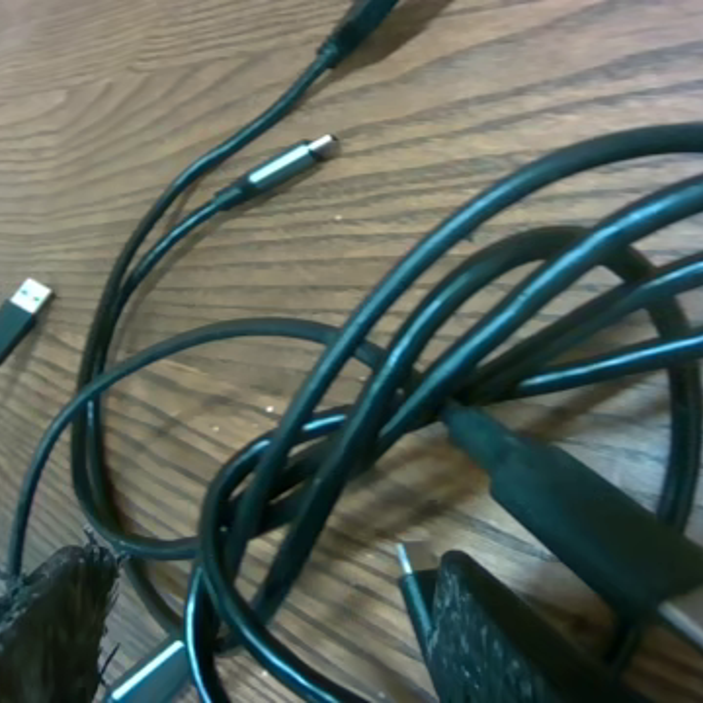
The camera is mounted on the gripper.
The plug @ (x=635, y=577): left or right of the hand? It's right for the plug @ (x=635, y=577).
